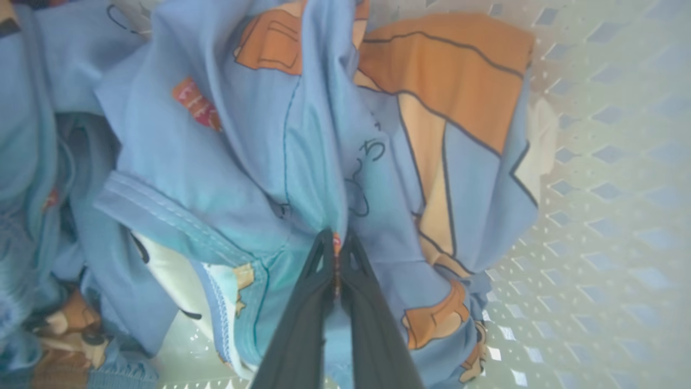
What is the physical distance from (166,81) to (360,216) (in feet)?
0.238

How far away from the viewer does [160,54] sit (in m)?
0.080

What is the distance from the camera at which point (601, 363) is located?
0.278 feet

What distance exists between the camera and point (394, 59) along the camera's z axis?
0.088 metres

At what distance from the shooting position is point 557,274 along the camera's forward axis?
9.9 centimetres

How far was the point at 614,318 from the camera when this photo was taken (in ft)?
0.269

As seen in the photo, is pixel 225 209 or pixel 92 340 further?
pixel 92 340

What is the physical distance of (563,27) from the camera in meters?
0.078

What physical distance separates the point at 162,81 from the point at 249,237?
0.178 ft

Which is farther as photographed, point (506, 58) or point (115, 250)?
point (115, 250)

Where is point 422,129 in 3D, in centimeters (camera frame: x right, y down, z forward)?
(2.4, -1.8, 8.2)

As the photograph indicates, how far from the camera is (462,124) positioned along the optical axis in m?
0.081

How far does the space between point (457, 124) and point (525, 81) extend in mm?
23

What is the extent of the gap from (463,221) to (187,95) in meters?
0.095

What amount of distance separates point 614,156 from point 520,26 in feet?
0.166

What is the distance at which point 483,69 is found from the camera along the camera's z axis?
0.264ft

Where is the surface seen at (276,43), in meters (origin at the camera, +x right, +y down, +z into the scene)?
(-0.021, -0.045, 0.084)

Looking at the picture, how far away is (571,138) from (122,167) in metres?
0.145

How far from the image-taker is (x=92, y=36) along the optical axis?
7.8 cm

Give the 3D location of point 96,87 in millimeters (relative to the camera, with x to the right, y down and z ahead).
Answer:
(-73, -30, 76)
